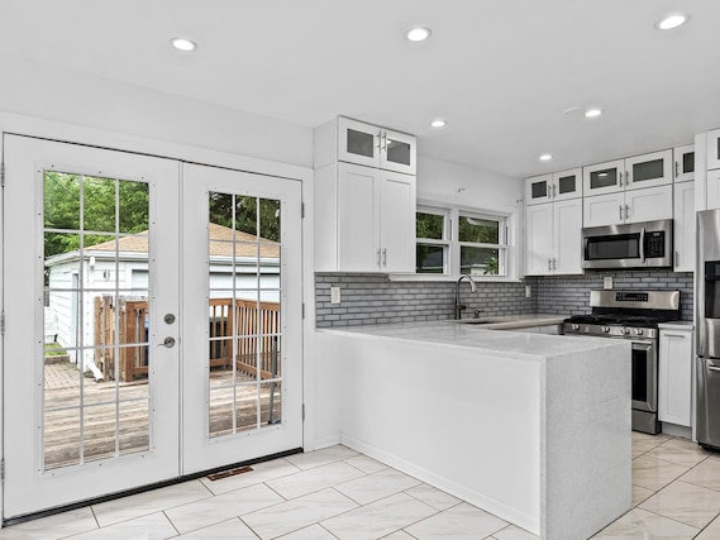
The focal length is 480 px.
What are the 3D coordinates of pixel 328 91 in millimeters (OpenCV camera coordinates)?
(-197, -1099, 2965)

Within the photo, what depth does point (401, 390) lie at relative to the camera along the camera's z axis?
10.6 ft

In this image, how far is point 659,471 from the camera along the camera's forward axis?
3.26m

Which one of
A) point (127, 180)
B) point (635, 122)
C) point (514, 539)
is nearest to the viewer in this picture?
point (514, 539)

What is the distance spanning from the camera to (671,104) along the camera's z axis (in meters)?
3.16

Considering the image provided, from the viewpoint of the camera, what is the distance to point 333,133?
3.43 m

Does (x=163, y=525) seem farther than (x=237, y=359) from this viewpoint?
No

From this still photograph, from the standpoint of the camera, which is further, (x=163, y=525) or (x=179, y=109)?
(x=179, y=109)

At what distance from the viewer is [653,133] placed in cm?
377

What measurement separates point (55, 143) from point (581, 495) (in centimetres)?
326

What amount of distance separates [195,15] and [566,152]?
11.0ft

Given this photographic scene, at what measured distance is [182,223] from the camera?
2975 mm

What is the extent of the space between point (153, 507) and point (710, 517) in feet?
9.86

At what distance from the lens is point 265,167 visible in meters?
3.33

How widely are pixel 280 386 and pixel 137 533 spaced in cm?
129

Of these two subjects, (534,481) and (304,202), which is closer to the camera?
(534,481)

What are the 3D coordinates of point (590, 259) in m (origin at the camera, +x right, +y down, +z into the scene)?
(2.25, -0.10, 4.77)

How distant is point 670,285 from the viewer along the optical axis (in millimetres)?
4532

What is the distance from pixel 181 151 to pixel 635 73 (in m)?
2.68

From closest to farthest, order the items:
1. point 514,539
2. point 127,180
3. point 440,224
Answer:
1. point 514,539
2. point 127,180
3. point 440,224

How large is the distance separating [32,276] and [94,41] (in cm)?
123

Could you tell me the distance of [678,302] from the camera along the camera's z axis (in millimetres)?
4415

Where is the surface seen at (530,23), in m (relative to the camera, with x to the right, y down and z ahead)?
(0.77, -1.12, 2.20)
